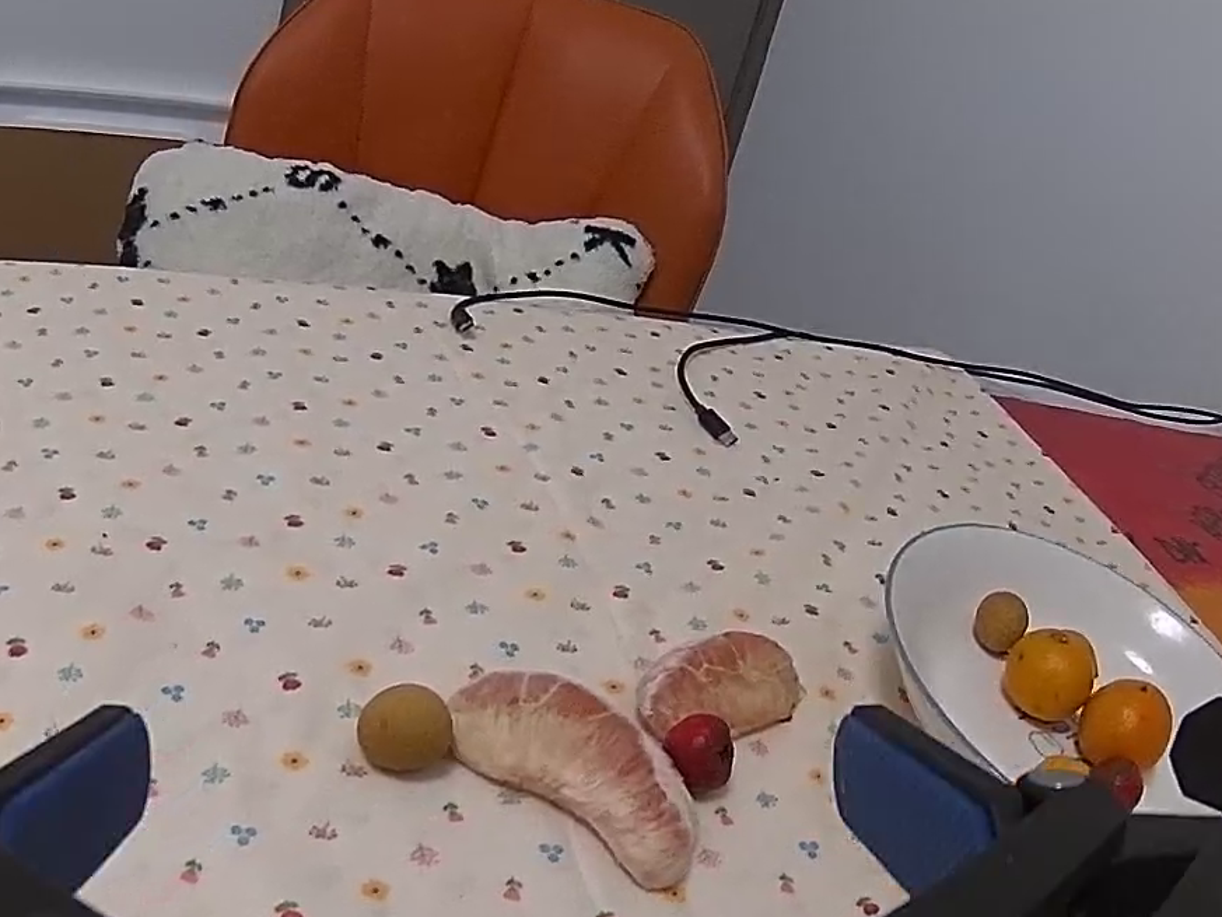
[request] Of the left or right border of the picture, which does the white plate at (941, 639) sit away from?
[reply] Left
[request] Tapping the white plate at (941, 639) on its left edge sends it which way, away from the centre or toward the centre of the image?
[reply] Away from the centre
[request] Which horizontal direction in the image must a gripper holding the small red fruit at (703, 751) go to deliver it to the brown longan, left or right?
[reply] Left
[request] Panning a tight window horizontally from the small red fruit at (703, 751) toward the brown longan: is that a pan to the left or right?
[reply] Left
